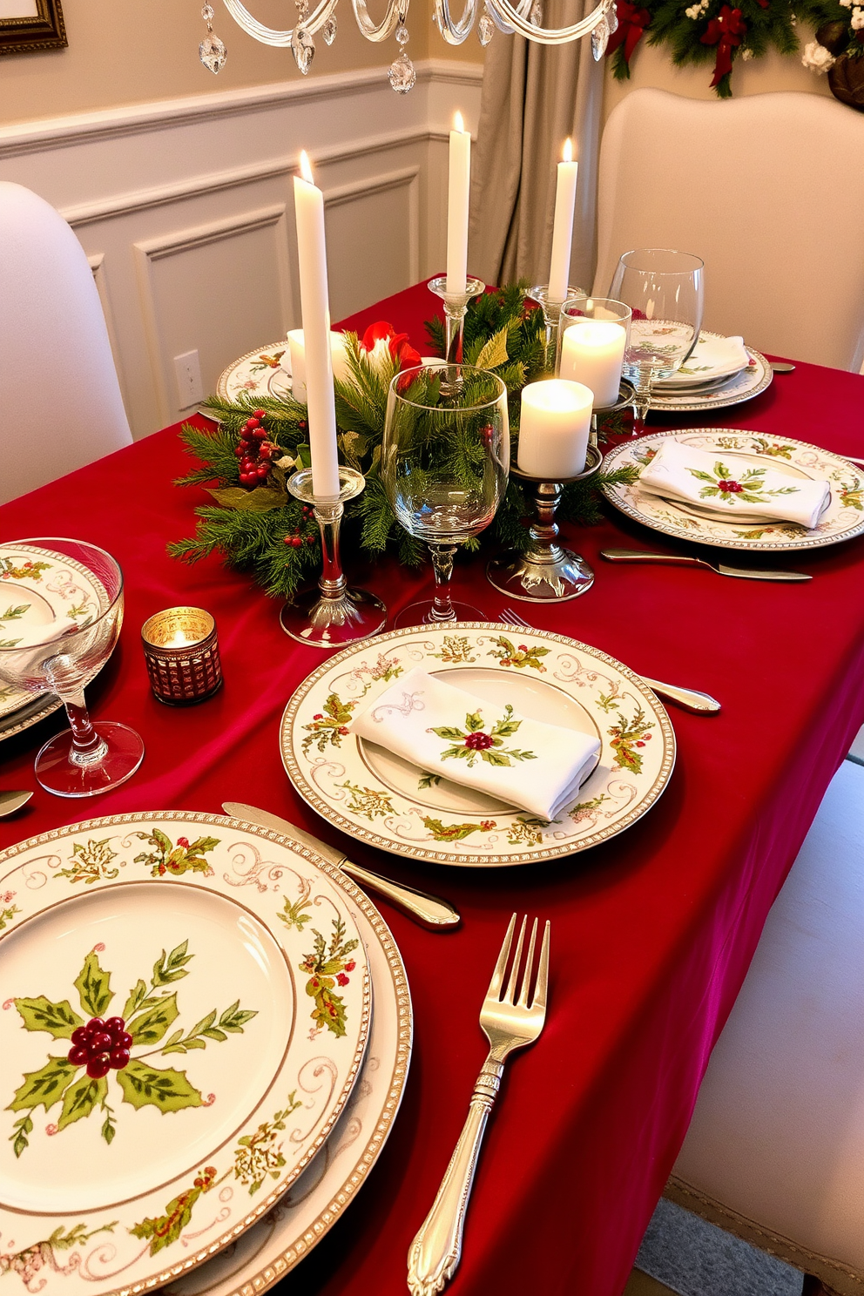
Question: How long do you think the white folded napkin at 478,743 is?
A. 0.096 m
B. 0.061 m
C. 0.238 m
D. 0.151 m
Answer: D

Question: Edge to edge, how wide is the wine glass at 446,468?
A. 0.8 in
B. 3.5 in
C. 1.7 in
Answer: B

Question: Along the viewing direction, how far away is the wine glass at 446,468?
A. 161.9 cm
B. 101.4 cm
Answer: B

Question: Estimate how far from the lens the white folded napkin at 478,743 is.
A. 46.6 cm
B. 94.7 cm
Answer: B

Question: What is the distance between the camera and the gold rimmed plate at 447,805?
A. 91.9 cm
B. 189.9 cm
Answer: A

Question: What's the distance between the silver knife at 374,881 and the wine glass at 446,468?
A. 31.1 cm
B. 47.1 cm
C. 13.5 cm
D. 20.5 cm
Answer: A

